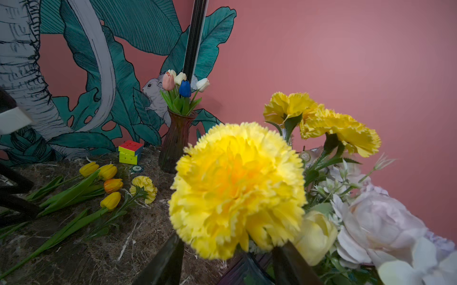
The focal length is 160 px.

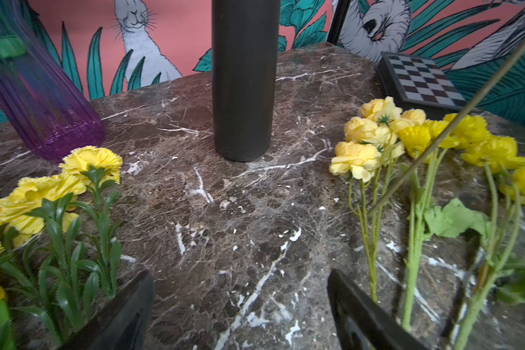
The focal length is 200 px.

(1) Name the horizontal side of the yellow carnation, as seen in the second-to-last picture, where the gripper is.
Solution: Left.
